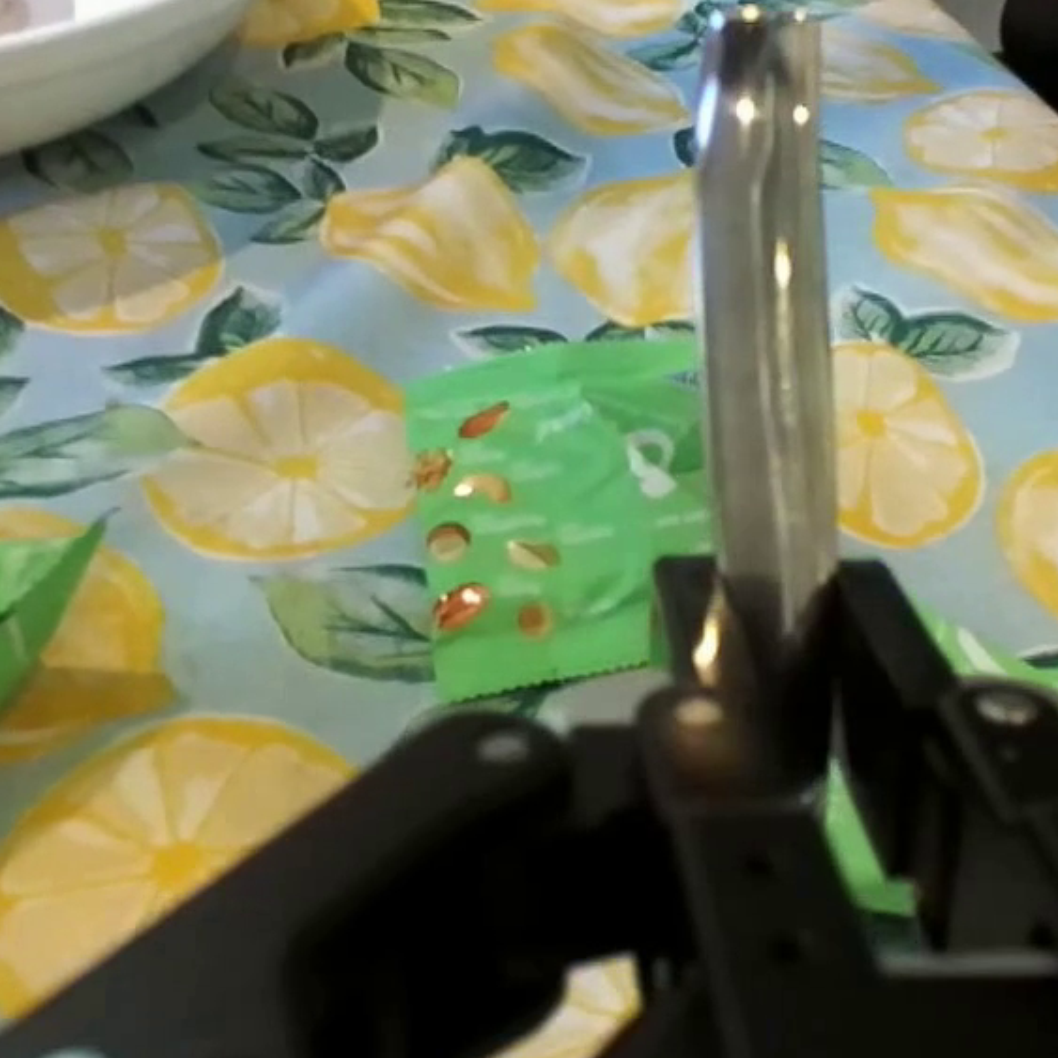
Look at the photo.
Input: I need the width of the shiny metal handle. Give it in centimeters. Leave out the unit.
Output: 1.5
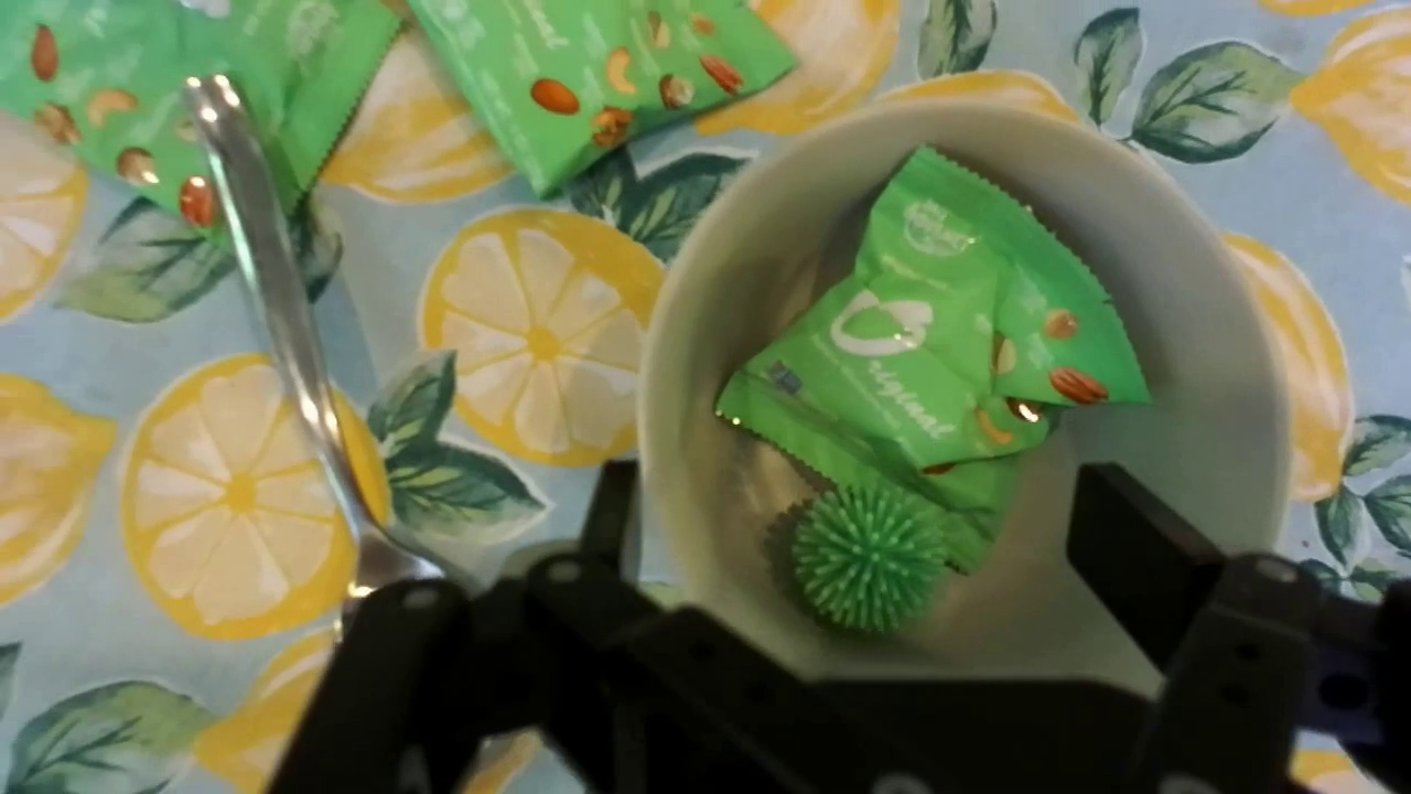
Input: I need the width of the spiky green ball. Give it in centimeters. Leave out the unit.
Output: 4.1
